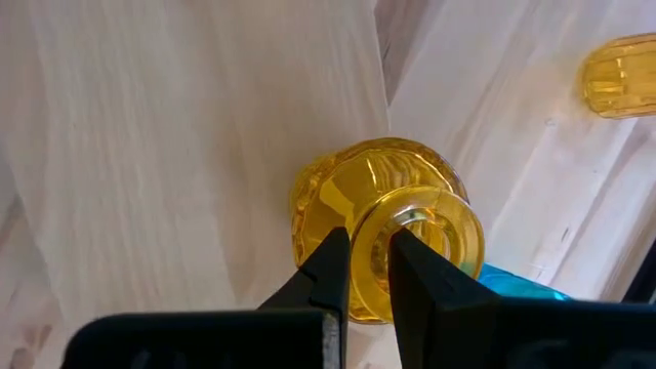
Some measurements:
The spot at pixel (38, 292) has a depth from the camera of 8.2 in.
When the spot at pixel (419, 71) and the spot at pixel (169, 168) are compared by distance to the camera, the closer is the spot at pixel (169, 168).
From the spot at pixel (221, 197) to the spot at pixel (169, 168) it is 1.2 in.
